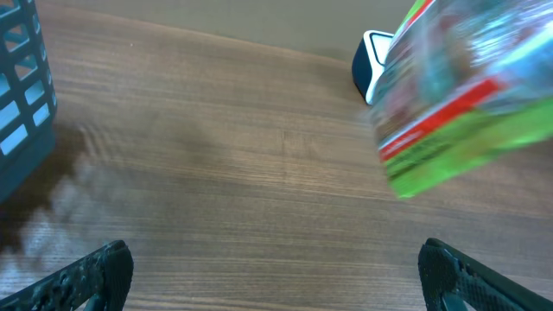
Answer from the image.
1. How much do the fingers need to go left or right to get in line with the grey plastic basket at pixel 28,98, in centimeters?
19.4 cm left.
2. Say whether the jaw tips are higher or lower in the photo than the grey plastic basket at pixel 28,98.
Lower.
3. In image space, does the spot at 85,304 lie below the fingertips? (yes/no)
Yes.
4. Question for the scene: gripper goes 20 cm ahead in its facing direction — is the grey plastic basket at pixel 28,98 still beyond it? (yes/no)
No.
